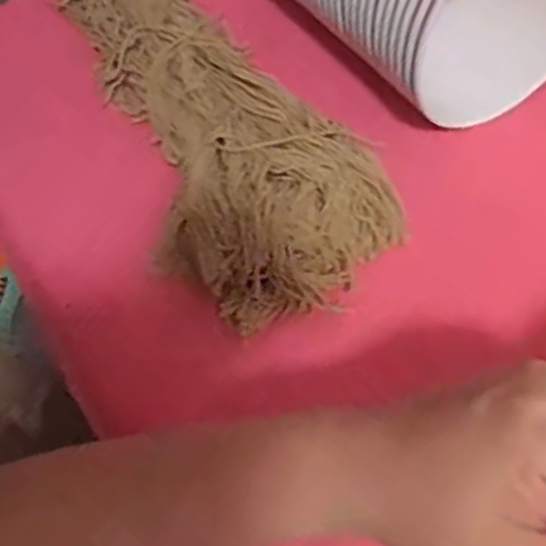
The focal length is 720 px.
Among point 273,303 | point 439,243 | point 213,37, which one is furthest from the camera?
point 213,37

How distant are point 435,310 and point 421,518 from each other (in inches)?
8.67

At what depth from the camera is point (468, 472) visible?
0.739ft

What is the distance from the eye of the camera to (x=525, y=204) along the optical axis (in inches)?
18.86

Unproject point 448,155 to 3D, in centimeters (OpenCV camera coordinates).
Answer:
(12.1, -8.1, 49.0)

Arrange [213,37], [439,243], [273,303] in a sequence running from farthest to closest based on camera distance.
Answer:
1. [213,37]
2. [439,243]
3. [273,303]

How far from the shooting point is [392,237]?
0.44m

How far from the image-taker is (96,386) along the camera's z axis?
1.764 feet

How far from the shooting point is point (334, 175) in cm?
42.5

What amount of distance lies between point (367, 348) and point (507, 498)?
0.21 metres

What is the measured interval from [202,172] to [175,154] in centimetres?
4.3

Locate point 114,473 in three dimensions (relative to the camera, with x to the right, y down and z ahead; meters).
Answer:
(-0.069, 0.086, 0.321)

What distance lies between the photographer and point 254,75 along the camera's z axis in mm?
470

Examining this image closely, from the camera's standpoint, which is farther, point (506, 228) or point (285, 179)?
point (506, 228)

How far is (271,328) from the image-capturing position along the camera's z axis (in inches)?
16.50

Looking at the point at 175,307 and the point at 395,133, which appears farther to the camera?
the point at 395,133

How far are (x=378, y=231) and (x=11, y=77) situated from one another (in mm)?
453

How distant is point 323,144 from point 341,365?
0.435 ft

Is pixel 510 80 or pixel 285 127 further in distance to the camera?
pixel 510 80

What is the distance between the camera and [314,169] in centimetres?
42.1

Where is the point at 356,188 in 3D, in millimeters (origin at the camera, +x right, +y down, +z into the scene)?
(50, -51, 429)

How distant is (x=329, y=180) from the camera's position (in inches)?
16.66
